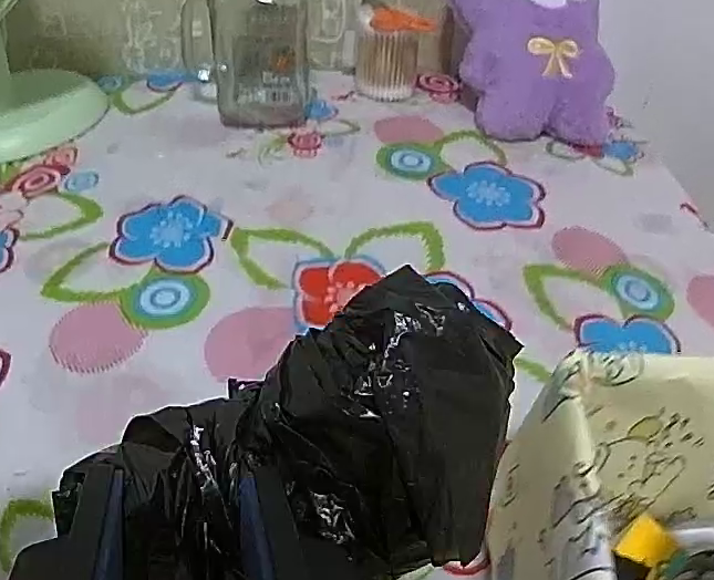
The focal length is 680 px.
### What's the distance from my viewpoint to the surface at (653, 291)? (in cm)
40.0 cm.

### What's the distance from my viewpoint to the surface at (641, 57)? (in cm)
65.9 cm.

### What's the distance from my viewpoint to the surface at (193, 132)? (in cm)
52.7 cm.

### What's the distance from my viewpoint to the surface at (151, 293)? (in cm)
36.6 cm.

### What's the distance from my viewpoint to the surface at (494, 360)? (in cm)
12.6 cm.

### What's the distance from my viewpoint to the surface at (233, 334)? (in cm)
34.5 cm.

